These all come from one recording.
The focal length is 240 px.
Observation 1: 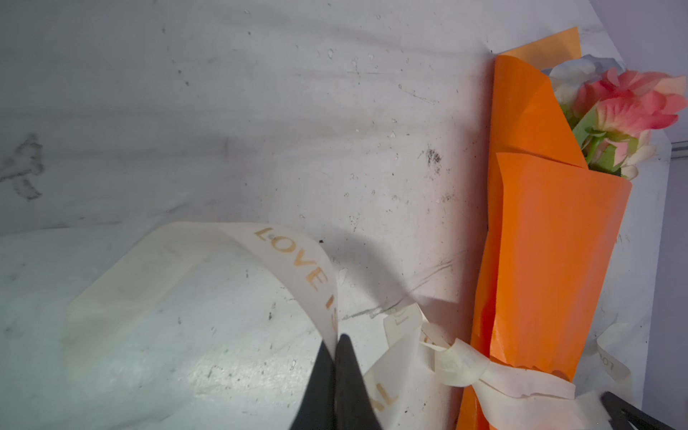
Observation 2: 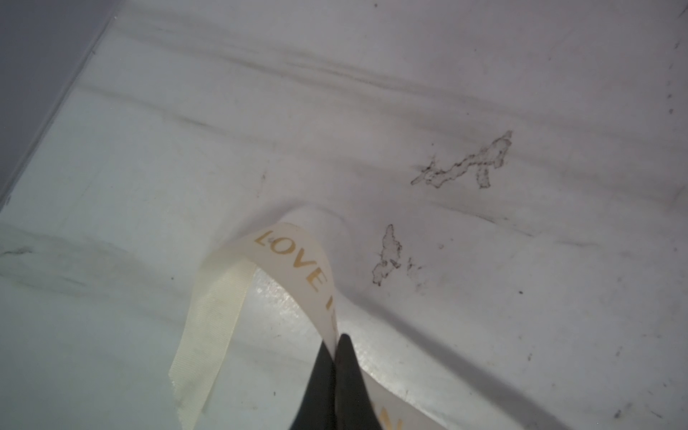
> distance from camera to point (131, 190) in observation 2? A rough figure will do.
13 centimeters
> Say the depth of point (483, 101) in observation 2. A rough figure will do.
11 centimeters
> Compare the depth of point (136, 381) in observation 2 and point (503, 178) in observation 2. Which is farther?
point (136, 381) in observation 2
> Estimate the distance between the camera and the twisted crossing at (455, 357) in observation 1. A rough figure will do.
20 centimeters
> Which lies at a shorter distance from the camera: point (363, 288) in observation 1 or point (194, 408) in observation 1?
point (194, 408) in observation 1
